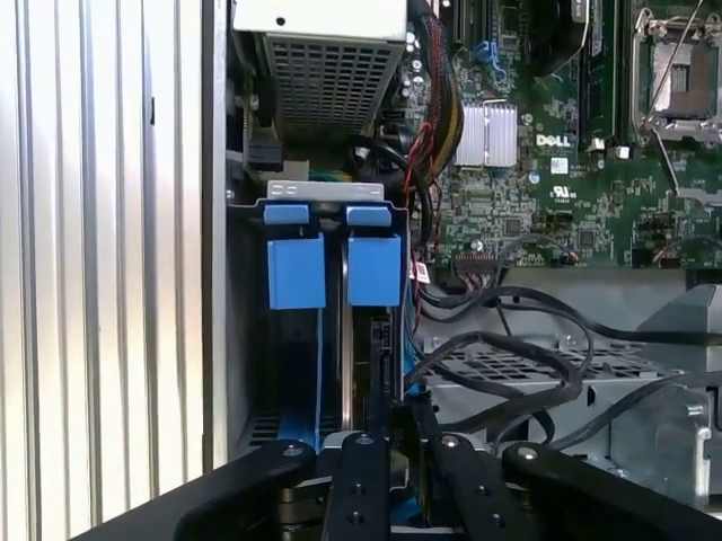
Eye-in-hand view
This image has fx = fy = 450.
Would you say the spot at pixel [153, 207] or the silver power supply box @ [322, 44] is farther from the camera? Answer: the spot at pixel [153, 207]
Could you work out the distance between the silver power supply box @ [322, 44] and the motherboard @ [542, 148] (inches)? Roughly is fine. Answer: roughly 8 in
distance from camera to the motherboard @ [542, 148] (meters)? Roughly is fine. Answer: roughly 0.32 m
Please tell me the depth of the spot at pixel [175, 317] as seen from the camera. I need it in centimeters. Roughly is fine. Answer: roughly 31 cm
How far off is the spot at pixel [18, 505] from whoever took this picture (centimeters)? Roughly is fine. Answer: roughly 30 cm
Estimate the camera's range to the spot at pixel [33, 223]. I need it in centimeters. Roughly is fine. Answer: roughly 30 cm
